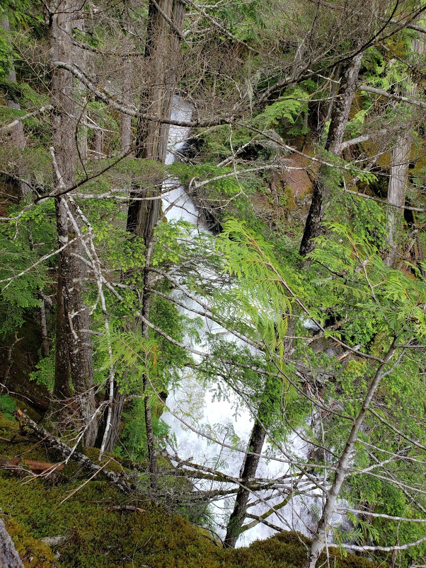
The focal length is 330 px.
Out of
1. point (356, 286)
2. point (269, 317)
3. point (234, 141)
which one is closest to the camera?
point (269, 317)

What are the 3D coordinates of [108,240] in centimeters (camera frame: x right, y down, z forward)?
(-124, -52, 392)

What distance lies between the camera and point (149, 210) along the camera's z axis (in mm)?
4484

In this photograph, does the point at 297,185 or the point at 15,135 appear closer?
the point at 15,135

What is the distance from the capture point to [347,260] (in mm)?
2107

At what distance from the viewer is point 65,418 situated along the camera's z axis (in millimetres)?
4066

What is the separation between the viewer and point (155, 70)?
329 cm

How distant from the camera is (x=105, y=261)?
404 cm

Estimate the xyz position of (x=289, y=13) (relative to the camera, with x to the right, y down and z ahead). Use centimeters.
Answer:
(97, -343, 418)

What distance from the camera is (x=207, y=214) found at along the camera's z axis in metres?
7.94

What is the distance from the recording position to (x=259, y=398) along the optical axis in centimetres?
359

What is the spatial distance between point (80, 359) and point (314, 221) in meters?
3.79

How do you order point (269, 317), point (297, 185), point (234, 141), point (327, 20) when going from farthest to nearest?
point (297, 185), point (234, 141), point (327, 20), point (269, 317)

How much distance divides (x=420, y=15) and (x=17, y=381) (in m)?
9.29

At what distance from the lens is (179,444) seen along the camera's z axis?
7781 mm

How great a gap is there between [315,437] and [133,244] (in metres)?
2.93

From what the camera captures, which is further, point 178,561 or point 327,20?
point 327,20

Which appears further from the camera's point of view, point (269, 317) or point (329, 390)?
point (329, 390)

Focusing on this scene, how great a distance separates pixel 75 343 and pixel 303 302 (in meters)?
3.27

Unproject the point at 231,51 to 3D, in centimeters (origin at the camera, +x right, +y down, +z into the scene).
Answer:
(29, -350, 497)

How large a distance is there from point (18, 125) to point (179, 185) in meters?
2.44

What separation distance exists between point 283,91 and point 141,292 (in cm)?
939

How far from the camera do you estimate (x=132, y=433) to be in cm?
739
